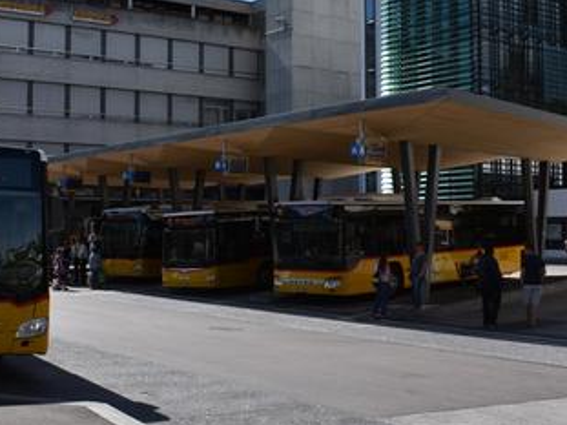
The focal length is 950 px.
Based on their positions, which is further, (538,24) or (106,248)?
(538,24)

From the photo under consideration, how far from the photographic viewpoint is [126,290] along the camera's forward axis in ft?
108

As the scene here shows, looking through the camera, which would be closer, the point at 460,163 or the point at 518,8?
the point at 460,163

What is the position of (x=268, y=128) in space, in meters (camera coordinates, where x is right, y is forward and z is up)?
(-0.44, 27.96, 2.46)

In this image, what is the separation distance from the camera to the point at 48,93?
58900mm

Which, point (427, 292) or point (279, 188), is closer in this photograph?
point (427, 292)

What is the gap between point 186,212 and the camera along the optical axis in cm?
3201

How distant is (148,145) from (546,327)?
18.4 meters

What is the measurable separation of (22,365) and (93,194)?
47.2 meters

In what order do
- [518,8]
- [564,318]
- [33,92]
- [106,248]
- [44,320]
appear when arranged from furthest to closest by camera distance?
[33,92], [518,8], [106,248], [564,318], [44,320]

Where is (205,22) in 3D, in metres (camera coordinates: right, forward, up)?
(-5.47, 66.10, 13.20)

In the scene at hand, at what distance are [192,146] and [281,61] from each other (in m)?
32.8

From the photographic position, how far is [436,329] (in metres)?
21.2

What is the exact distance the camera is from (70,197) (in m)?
50.1

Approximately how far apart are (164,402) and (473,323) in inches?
518

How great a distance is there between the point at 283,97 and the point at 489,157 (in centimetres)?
3308

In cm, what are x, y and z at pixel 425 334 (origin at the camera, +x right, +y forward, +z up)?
(292, 1994, -252)

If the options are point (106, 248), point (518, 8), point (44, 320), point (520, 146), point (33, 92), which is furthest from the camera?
point (33, 92)

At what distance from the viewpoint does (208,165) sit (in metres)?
38.5

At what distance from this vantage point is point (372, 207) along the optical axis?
2749 centimetres

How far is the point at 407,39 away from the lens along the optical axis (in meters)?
50.4

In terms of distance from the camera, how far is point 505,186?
49667 mm

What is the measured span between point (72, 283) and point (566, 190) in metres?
28.4
